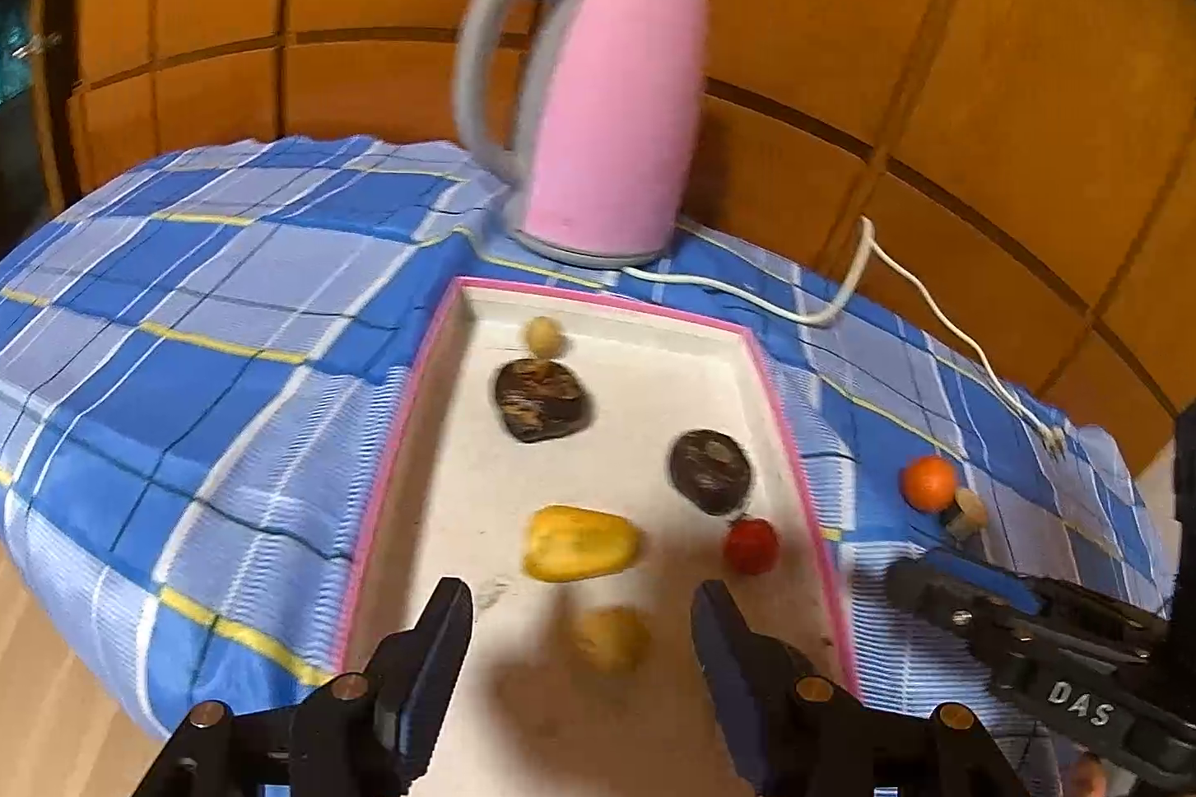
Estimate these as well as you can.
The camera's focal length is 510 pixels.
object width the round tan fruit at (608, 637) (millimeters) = 28
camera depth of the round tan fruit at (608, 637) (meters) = 0.18
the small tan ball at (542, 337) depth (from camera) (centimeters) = 28
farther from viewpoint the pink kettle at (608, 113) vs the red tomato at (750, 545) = pink kettle
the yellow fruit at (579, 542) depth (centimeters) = 19
